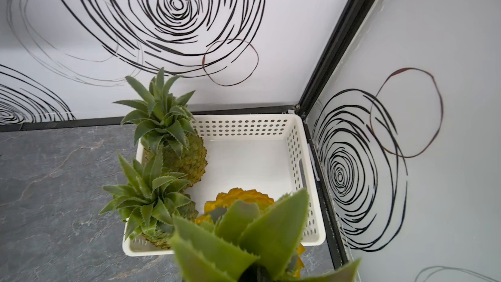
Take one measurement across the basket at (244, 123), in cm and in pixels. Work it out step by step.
Actual span ≈ 24.1 cm
Edges: (201, 181), (314, 179)
Span in the image = √((314 − 201)² + (181 − 179)²) = 113 px
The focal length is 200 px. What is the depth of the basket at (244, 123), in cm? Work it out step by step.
Depth = focal length × actual span / span in the image = 200 × 24.1 / 113 = 42.7 cm
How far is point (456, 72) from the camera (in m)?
0.23
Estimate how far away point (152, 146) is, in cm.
27.6
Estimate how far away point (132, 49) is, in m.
0.39
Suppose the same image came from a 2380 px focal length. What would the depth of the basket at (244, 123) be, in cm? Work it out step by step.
Depth = focal length × actual span / span in the image = 2380 × 24.1 / 113 = 507.6 cm
